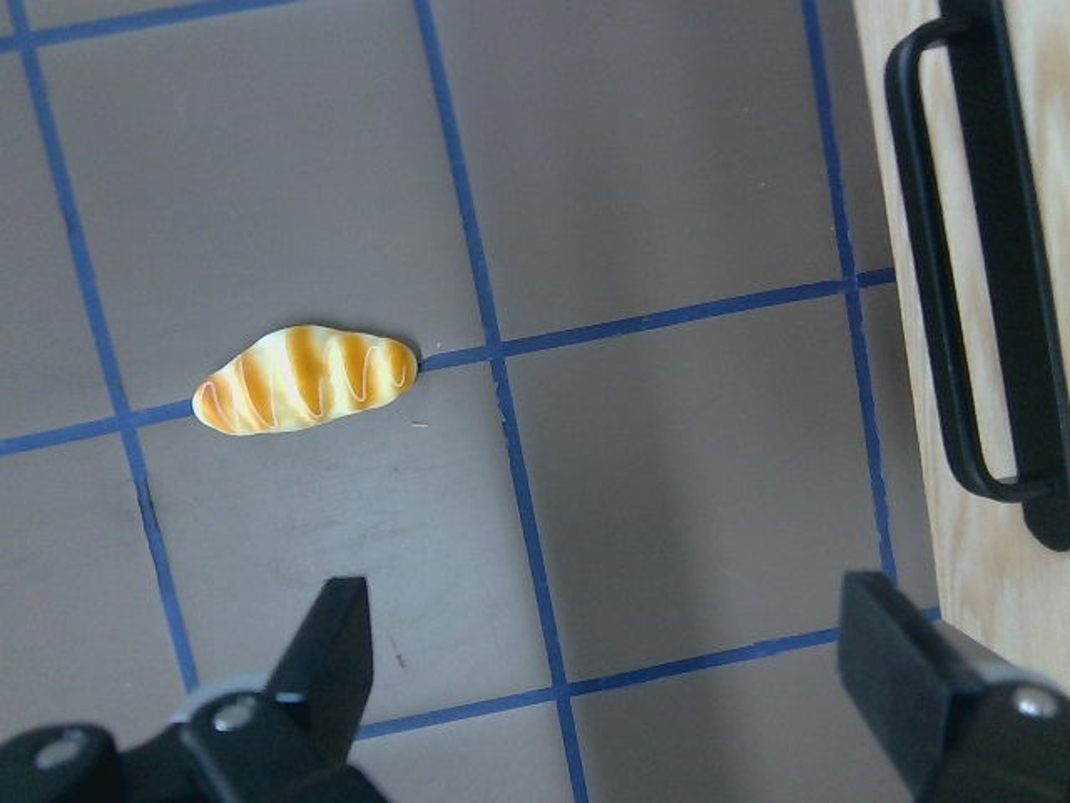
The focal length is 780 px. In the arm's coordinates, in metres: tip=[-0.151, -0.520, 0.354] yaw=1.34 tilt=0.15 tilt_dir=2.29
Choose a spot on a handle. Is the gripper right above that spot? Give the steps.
Handle: pixel (972, 29)
Where the gripper would land: (531, 413)
Gap right in the image ≈ 0.161 m
Gap up in the image ≈ 0.165 m
Image right, in the arm's axes = (cos(yaw), sin(yaw)) = (cos(1.34), sin(1.34)) = (0.229, 0.973)
Image up, in the arm's axes = (-sin(yaw), cos(yaw)) = (-0.973, 0.229)
Move = gap right · image right + gap up · image up = 0.161 · (0.229, 0.973) + 0.165 · (-0.973, 0.229) = (-0.124, 0.194) m
Goal = tip + move = (-0.151, -0.520) + (-0.124, 0.194) = (-0.275, -0.326) m
Length of the move = √((-0.124)² + 0.194²) = 0.230 m
Lined up (within 0.02 m)? 0.230 ≥ 0.02, so no
